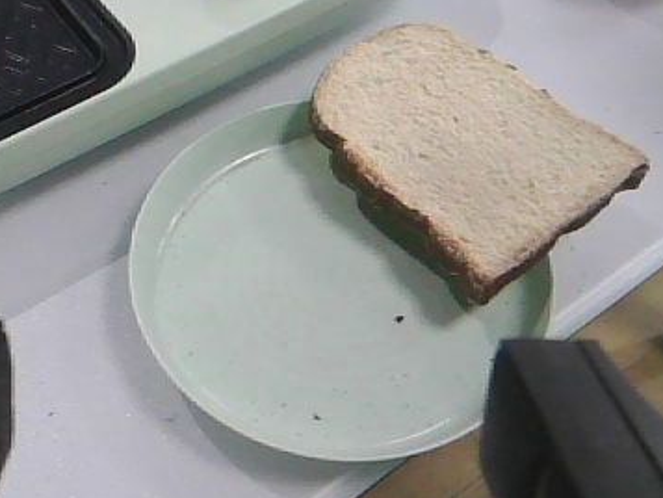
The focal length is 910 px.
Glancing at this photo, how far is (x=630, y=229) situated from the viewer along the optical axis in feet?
1.48

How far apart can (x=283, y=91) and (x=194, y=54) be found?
79mm

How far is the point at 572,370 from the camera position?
105mm

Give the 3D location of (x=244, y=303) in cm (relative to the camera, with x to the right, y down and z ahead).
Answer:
(-3.9, 2.4, 40.3)

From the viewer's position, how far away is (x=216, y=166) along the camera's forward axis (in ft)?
1.43

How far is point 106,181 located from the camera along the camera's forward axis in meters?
0.44

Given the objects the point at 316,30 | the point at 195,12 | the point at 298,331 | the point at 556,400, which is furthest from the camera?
the point at 316,30

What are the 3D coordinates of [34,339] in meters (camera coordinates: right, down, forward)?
(-0.128, 0.039, 0.390)

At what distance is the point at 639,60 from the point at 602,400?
454 mm

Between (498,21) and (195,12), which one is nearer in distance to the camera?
(195,12)

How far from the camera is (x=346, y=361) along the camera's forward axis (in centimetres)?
39.1

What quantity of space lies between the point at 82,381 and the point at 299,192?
13.5cm

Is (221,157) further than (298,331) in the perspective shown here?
Yes

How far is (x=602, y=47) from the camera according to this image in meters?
0.52

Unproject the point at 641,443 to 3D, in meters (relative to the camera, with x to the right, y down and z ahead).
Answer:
(0.030, 0.019, 0.093)

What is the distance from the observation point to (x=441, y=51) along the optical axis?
45.0 cm

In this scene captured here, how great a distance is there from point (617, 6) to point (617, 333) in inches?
34.16

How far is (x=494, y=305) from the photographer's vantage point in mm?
413

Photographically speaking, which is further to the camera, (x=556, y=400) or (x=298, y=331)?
(x=298, y=331)

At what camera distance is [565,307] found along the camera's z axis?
0.42 meters

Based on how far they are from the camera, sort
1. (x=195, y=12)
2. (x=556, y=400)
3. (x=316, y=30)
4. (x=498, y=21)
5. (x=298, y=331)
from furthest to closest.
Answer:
(x=498, y=21)
(x=316, y=30)
(x=195, y=12)
(x=298, y=331)
(x=556, y=400)

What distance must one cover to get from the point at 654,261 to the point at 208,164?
21.4 cm

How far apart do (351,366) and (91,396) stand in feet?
0.36
